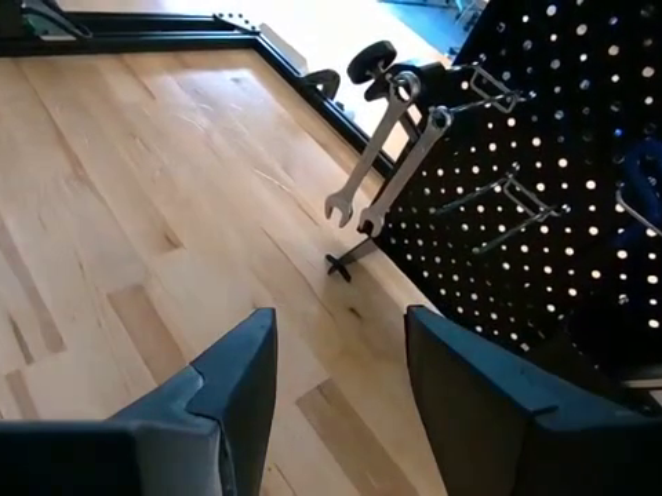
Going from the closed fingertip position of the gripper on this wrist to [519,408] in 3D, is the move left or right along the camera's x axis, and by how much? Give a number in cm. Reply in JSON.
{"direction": "right", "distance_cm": 2.2}

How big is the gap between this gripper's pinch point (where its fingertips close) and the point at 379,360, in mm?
335

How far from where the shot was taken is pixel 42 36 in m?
0.522

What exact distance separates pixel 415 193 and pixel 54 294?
33.9 centimetres

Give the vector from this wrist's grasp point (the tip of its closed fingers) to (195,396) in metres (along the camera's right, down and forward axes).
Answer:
(-0.023, 0.003, -0.046)

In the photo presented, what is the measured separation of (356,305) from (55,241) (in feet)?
0.947

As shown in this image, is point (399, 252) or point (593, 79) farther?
point (399, 252)

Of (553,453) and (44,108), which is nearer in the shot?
(553,453)

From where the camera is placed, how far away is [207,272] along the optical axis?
419 mm

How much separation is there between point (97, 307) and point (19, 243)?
0.092 metres

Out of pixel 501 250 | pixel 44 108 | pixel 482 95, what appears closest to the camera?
pixel 482 95

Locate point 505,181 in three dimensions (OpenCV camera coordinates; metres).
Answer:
(0.146, -0.057, 0.388)

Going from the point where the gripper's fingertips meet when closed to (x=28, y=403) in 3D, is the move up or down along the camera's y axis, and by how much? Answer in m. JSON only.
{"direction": "down", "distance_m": 0.088}

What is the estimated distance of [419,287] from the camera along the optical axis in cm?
49.4

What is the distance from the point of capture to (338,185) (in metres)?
0.585

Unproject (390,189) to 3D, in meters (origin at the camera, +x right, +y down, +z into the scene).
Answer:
(0.043, -0.043, 0.333)

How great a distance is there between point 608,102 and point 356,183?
0.183 metres

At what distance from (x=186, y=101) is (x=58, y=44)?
0.167 meters

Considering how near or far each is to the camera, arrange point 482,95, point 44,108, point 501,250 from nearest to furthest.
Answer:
point 482,95, point 501,250, point 44,108

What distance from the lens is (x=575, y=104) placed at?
332 mm

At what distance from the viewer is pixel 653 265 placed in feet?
1.076

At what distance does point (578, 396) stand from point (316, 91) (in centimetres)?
68.6

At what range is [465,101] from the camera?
0.368 m

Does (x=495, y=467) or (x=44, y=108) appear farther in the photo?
(x=44, y=108)

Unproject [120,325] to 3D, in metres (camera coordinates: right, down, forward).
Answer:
(-0.171, 0.063, 0.352)

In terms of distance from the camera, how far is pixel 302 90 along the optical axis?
69.9 centimetres

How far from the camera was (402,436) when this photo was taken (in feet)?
1.269
